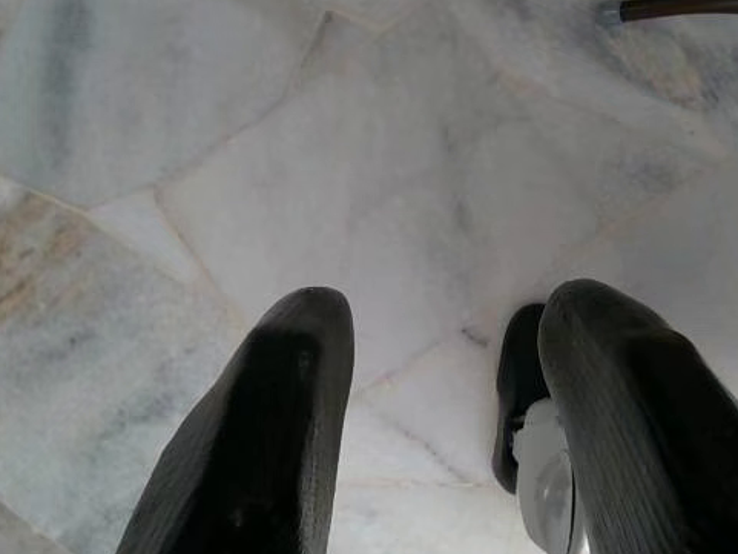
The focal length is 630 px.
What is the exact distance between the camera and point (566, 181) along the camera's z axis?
67.3cm

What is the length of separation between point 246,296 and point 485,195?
287 mm

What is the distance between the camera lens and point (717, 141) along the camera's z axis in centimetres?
65.9

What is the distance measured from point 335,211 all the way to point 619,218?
0.309 m

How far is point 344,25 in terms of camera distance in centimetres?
70.8

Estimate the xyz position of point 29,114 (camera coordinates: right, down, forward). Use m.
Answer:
(-0.395, -0.190, 0.754)

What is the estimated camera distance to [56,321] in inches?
29.08

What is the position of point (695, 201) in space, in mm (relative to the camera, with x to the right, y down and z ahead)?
(353, -81, 659)

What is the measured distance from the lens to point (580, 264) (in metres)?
0.668

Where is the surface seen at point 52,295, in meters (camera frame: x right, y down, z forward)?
(-0.361, 0.021, 0.740)

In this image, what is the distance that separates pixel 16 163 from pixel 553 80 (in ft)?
2.044

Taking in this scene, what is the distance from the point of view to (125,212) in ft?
2.403

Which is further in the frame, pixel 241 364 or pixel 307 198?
pixel 307 198

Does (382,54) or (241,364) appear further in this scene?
(382,54)

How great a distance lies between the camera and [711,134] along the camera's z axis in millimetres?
660

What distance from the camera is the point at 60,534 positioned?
732 millimetres

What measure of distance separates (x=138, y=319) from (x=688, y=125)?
64.5 centimetres

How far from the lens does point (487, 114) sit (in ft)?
2.246

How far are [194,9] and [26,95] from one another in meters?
0.222

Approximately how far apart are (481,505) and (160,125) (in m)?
0.555
